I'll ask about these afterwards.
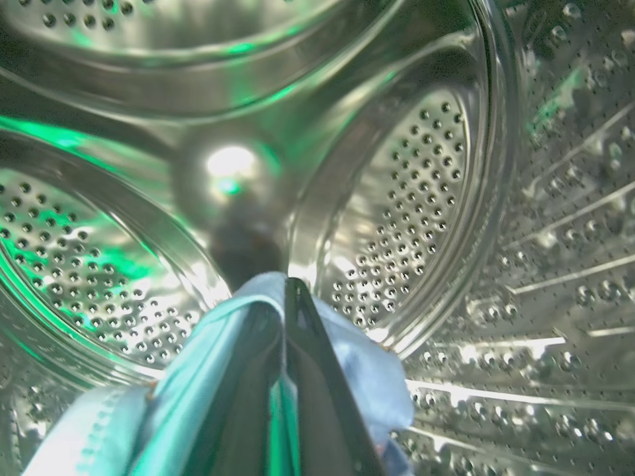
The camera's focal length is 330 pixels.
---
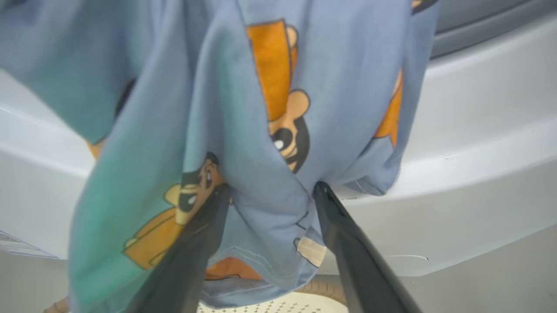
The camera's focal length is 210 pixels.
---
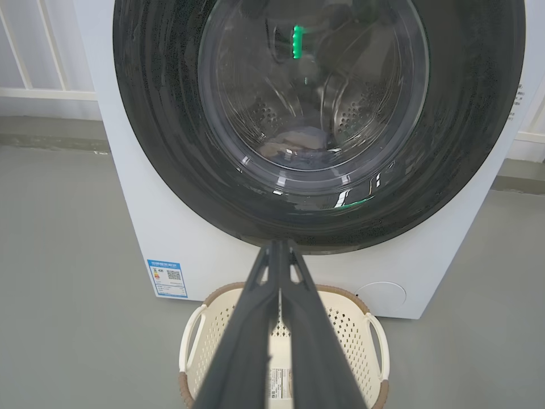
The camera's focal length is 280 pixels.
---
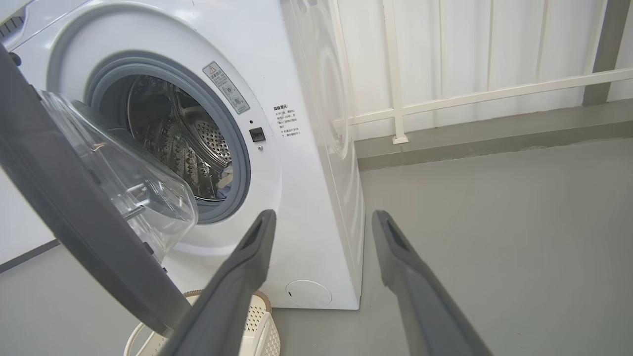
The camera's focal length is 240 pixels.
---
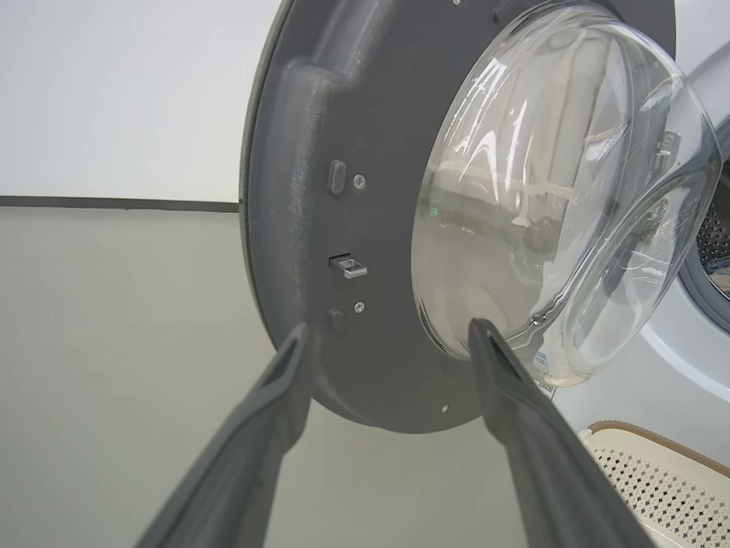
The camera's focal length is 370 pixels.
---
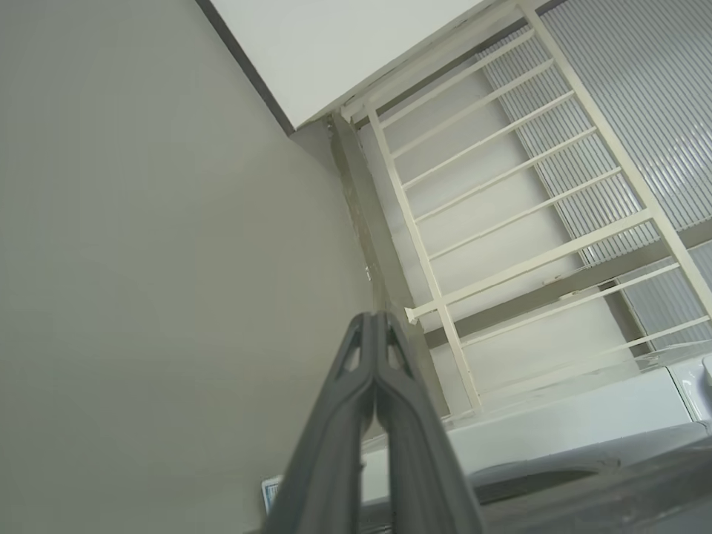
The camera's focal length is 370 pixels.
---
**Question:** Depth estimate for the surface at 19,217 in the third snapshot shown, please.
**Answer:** approx. 80.8 centimetres

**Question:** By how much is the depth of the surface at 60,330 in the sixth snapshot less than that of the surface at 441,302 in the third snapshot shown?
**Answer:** 10.6 centimetres

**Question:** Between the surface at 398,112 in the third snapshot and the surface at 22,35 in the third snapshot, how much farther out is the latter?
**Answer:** approx. 56.6 centimetres

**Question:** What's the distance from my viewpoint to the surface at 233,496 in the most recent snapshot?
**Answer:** approx. 61.9 centimetres

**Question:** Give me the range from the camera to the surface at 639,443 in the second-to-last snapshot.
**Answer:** approx. 47.6 centimetres

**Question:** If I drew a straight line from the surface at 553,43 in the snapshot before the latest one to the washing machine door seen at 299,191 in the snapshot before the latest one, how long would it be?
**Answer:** approx. 17.0 centimetres

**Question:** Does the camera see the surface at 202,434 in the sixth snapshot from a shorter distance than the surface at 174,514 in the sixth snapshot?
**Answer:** no

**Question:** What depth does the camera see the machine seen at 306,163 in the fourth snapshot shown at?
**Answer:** approx. 37.1 centimetres

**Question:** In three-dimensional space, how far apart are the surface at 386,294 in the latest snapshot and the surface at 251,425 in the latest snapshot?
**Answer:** approx. 66.4 centimetres

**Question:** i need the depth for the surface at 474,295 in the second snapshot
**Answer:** approx. 32.2 centimetres

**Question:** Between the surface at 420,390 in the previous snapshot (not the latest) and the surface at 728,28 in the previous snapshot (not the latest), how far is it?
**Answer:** approx. 46.1 centimetres

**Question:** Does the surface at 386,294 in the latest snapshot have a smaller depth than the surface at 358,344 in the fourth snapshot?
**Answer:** no

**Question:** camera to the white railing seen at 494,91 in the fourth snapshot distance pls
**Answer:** approx. 97.0 centimetres

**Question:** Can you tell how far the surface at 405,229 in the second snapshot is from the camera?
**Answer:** approx. 15.8 centimetres

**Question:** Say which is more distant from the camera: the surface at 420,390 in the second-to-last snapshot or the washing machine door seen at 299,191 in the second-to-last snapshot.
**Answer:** the surface at 420,390 in the second-to-last snapshot

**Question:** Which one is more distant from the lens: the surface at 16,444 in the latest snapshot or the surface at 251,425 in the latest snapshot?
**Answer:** the surface at 251,425 in the latest snapshot

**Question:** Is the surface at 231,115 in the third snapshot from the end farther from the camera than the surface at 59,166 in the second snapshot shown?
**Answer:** yes

